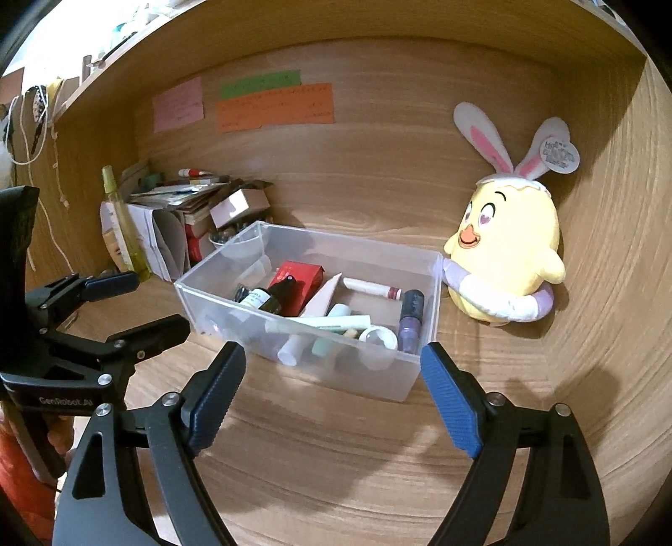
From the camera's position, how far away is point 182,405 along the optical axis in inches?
2.70

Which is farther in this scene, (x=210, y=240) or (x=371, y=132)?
(x=210, y=240)

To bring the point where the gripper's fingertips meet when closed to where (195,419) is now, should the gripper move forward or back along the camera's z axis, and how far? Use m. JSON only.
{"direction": "back", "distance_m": 0.065}

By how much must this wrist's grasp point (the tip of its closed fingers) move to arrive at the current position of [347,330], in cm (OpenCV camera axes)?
(1.6, 1.6, 13.1)

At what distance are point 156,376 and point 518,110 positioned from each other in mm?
571

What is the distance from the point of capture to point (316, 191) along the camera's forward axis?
0.40 m

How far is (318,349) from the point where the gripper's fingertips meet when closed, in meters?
0.08

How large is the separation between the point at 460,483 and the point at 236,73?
0.59m

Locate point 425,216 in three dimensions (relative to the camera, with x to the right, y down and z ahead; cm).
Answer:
(14.4, -9.5, 37.0)

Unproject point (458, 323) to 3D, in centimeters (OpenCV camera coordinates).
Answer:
(15.9, 5.5, 29.3)

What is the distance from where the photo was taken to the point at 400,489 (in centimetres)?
14.8

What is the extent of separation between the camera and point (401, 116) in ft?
0.97

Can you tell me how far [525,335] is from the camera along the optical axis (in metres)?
0.26

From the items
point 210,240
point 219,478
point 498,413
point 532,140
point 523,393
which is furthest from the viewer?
point 210,240

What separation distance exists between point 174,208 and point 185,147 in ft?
0.61

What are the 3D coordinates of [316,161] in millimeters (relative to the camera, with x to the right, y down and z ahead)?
(-22, -180, 371)

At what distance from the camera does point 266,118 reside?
345 millimetres

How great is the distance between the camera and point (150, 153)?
0.43 metres

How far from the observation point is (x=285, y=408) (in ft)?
0.70

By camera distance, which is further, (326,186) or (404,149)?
(326,186)

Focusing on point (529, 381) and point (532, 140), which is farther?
point (532, 140)

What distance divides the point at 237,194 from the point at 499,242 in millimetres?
352

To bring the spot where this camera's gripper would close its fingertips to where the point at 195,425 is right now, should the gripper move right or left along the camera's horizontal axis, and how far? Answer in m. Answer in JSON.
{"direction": "left", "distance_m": 0.043}

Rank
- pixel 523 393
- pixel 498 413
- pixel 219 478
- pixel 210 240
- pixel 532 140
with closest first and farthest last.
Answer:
pixel 498 413
pixel 219 478
pixel 523 393
pixel 532 140
pixel 210 240

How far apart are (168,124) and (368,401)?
22.96 inches

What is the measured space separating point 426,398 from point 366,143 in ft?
1.09

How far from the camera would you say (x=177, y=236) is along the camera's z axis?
1.190 ft
